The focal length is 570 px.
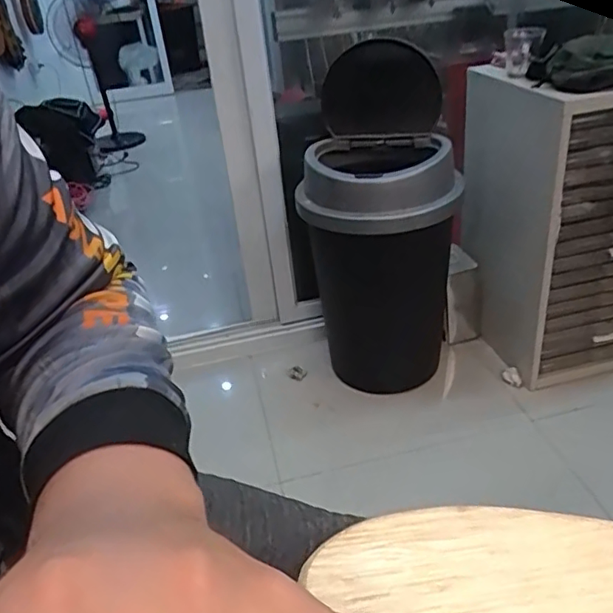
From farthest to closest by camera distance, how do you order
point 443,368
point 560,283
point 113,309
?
point 443,368
point 560,283
point 113,309

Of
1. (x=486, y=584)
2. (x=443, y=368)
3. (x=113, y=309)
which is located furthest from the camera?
(x=443, y=368)

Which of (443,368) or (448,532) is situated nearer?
(448,532)

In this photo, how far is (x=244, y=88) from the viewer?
1287 mm

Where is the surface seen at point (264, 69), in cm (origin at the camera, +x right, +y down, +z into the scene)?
(-9.0, -51.4, 124.3)

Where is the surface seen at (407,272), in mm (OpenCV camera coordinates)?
(221, -75, 1260)

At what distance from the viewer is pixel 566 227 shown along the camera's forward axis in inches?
52.16

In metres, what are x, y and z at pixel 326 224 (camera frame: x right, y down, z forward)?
(0.042, -0.177, 1.244)

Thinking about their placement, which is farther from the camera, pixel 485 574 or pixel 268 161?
pixel 268 161

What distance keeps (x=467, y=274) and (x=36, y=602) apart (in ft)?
4.943

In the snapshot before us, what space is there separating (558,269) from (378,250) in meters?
0.454

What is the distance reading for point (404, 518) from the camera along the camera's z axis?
8.10 inches

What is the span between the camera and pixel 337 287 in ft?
4.454

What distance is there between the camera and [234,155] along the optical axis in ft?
4.625

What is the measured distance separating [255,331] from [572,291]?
86.5 centimetres

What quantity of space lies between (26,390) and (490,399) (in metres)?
1.411

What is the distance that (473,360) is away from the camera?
164.2 centimetres

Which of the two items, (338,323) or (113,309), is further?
(338,323)

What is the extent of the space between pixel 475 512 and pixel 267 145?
1.240 m

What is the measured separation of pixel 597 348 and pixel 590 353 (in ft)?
0.071

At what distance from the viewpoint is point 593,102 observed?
119.4cm

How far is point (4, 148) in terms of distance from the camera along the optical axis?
0.923 feet

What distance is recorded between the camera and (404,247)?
48.89 inches
